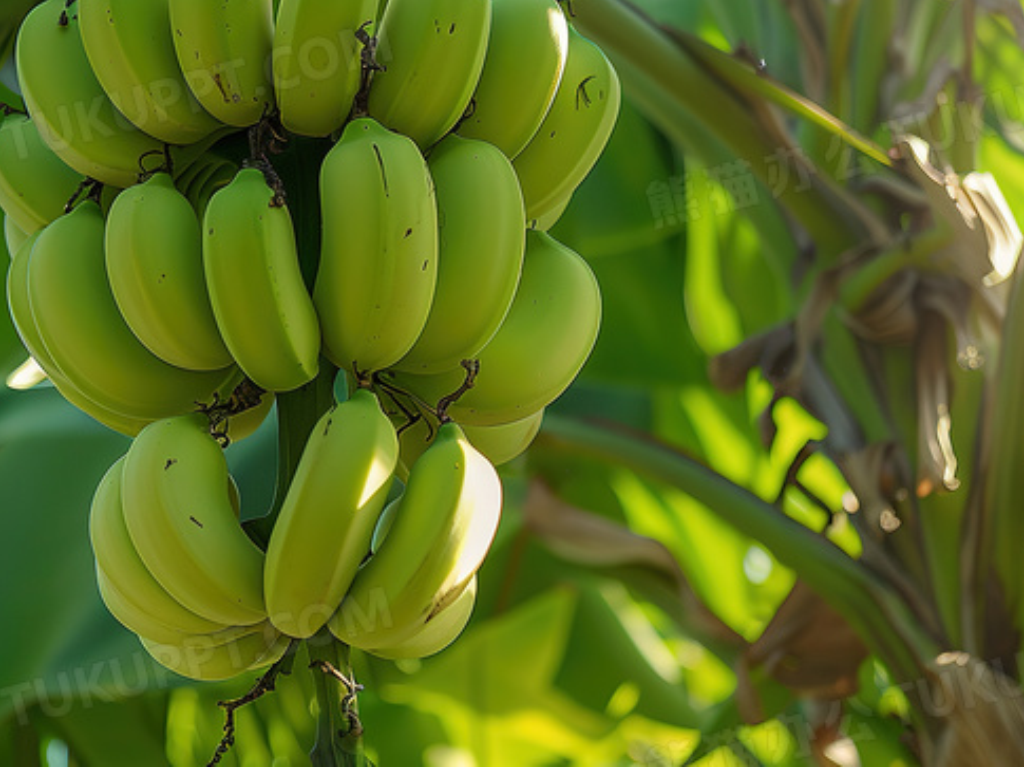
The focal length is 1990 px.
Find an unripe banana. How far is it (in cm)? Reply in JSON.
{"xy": [374, 248], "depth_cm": 103.6}
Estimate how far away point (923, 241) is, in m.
1.435
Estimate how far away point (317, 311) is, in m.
1.068
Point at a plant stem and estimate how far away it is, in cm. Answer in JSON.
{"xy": [765, 531], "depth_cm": 146.9}
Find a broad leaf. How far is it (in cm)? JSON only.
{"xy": [7, 596], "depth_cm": 165.9}
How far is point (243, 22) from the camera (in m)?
1.080
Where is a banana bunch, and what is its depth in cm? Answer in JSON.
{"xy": [302, 263], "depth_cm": 108.3}
